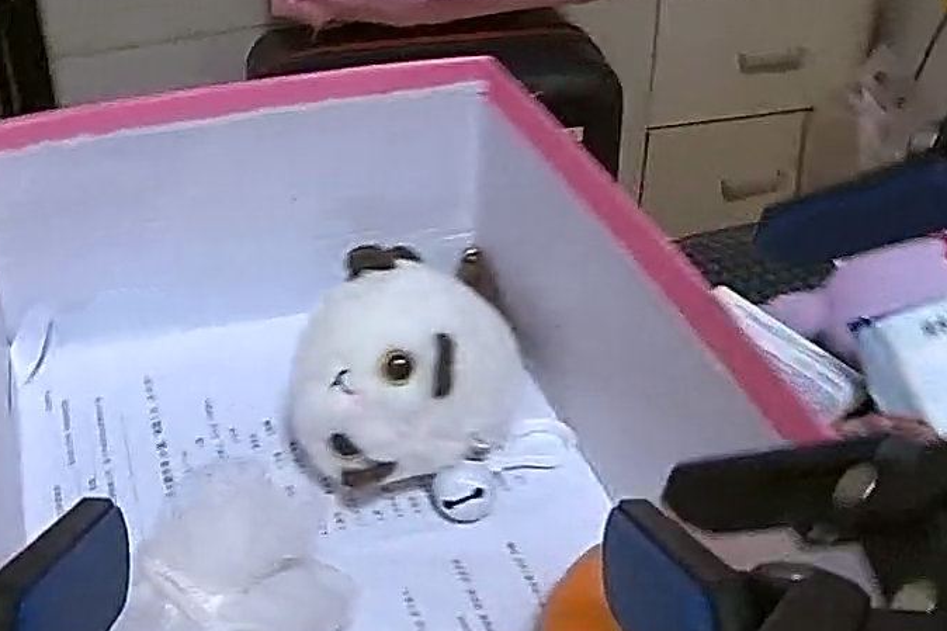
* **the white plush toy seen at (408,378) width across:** 7.9 cm
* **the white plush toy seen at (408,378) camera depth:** 32.9 cm
